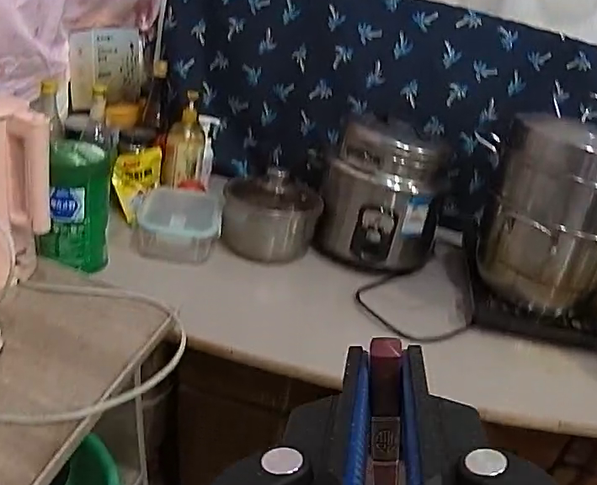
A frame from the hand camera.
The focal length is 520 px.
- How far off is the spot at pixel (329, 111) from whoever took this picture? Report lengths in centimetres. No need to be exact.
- It's 116 centimetres away.
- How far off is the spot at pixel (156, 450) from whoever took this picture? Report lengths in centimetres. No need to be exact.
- It's 92 centimetres away.
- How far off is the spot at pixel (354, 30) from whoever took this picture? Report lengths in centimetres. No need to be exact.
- It's 107 centimetres away.
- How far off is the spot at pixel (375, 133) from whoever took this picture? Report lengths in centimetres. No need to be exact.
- It's 90 centimetres away.
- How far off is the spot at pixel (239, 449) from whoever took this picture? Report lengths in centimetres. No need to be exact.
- It's 92 centimetres away.
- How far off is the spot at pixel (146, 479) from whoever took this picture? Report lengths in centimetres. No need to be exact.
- It's 84 centimetres away.
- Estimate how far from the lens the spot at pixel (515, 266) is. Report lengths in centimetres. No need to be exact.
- The depth is 83 centimetres.
